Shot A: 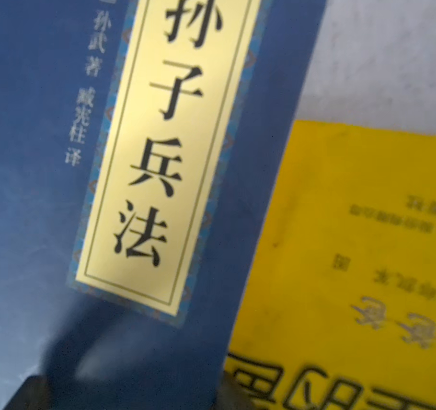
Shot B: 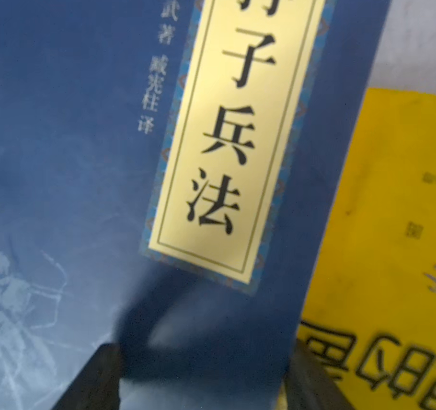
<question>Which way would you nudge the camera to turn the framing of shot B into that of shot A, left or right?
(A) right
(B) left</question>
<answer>(A)</answer>
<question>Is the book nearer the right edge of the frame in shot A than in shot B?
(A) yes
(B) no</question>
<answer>(B)</answer>
